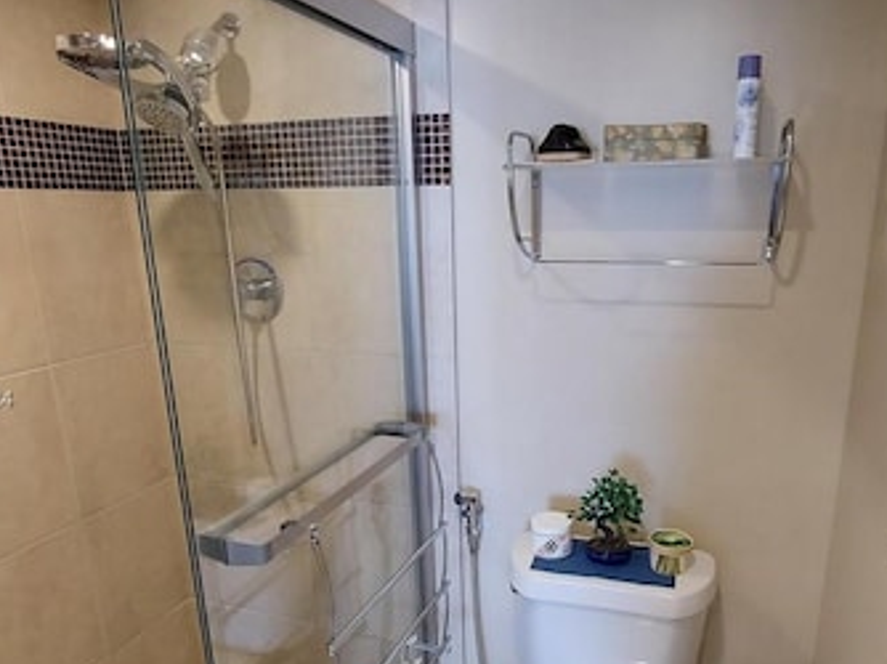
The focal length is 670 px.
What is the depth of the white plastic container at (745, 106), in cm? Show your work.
Edge pixels: (752, 53), (744, 159)
Actual size ≈ 20.5 cm
Apparent size = √((752 - 744)² + (159 - 53)²) = 106 px
Depth = focal length · actual size / apparent size = 670 · 20.5 / 106 = 129.6 cm
